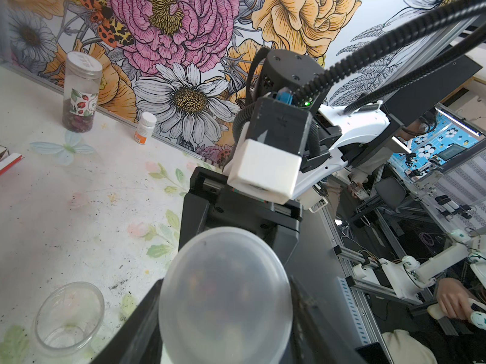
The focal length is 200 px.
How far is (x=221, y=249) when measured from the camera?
0.284ft

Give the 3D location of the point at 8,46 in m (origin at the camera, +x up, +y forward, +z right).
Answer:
(0.354, 0.514, -0.657)

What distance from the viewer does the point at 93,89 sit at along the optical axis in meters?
0.44

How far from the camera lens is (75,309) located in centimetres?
18.5

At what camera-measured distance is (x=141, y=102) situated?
646 millimetres

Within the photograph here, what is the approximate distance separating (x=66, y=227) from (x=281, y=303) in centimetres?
44.2

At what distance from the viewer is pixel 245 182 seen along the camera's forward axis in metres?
0.10

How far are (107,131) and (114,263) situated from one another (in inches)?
14.06

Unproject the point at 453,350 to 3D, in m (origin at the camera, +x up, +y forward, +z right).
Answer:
(-0.577, 0.824, 0.764)

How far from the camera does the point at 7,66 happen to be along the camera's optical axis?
49.3 centimetres

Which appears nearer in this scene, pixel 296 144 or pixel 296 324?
pixel 296 324

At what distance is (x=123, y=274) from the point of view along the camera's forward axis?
37.2 centimetres

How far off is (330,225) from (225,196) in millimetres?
912

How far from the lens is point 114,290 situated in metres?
0.35

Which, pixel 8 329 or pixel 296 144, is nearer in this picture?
pixel 296 144

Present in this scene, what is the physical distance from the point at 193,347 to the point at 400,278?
44.56 inches

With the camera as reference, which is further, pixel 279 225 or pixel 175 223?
pixel 175 223
